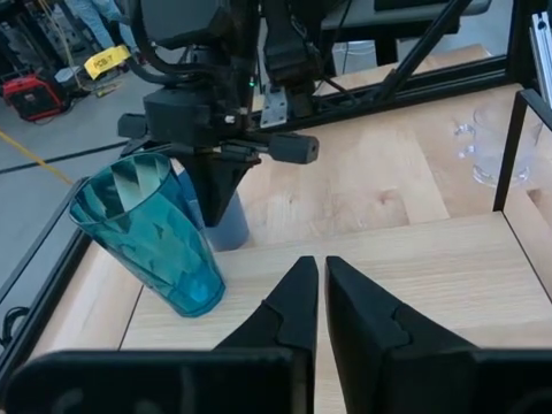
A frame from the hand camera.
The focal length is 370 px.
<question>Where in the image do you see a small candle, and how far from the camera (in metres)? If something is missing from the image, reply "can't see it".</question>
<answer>can't see it</answer>
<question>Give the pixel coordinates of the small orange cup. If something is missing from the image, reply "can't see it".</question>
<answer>can't see it</answer>
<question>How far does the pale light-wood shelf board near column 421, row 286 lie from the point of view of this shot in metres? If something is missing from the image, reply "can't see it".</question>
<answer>Approx. 0.338 m</answer>
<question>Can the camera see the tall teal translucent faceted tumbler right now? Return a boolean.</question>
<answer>True</answer>
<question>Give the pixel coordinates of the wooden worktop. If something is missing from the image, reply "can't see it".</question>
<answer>column 377, row 173</answer>
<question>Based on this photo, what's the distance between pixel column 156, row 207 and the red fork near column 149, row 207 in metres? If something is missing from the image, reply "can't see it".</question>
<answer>can't see it</answer>
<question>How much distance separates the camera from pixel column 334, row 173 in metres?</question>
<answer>Approx. 0.565 m</answer>
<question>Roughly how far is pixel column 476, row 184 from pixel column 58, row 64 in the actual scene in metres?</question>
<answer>Approx. 4.776 m</answer>
